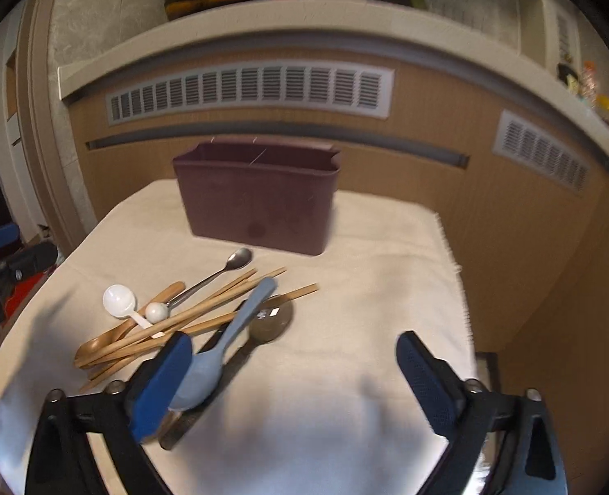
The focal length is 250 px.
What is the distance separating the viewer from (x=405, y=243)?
0.303 metres

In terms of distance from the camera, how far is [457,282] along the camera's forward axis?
0.258 metres

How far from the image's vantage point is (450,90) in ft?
0.925

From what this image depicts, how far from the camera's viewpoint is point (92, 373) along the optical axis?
14.1cm

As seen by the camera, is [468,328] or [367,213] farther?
[367,213]

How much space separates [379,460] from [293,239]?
228 millimetres

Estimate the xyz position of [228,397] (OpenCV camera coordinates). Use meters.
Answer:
(-0.055, 0.109, 0.154)

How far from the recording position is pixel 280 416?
0.479 ft

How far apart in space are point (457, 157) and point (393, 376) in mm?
358

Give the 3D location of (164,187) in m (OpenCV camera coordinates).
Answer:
(-0.272, -0.120, 0.431)

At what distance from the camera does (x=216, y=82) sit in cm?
34.2

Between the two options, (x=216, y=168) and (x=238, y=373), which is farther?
(x=216, y=168)

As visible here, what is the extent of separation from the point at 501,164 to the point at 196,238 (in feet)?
1.632

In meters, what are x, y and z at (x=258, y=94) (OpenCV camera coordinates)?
(-0.072, -0.248, 0.349)

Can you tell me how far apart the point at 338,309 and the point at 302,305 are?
34 millimetres

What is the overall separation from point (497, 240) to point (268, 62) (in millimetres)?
527

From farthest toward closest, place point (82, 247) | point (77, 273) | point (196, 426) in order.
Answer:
point (82, 247) > point (77, 273) > point (196, 426)

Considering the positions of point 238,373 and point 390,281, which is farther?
point 390,281

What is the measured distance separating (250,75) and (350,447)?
47.2 centimetres

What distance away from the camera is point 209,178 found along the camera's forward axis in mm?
246

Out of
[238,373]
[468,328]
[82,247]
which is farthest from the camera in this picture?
[82,247]

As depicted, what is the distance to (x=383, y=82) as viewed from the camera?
30.4 centimetres

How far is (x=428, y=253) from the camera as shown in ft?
0.935
